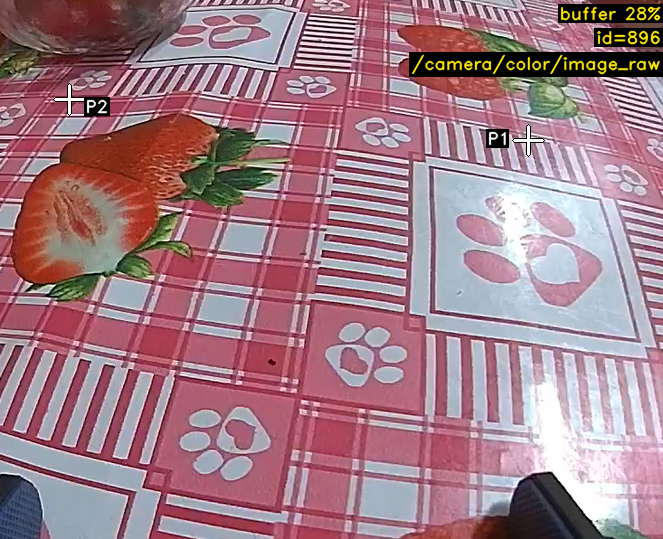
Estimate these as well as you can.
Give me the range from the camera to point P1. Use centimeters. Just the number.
20.5
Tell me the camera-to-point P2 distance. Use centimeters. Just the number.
20.9
